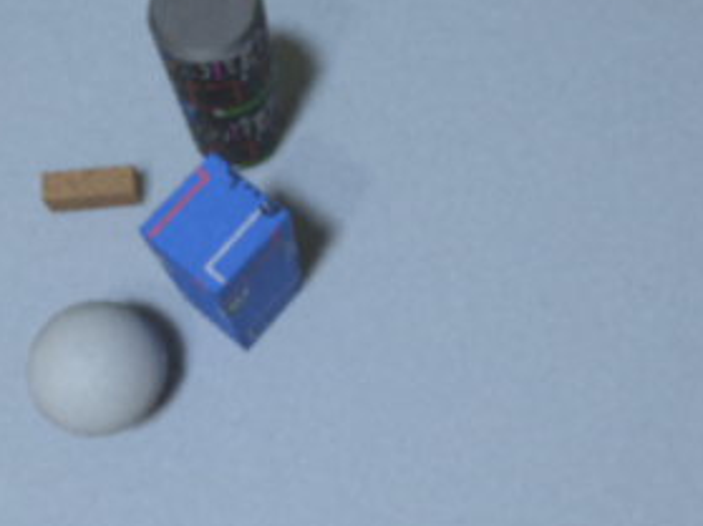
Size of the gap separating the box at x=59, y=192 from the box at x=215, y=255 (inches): 2.2 inches
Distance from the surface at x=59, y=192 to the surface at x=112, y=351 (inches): 4.5 inches
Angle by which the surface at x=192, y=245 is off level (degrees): 0°
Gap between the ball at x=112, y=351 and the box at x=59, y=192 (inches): 2.5 inches
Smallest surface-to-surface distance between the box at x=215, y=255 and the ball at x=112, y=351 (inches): 0.9 inches
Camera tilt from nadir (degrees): 17°
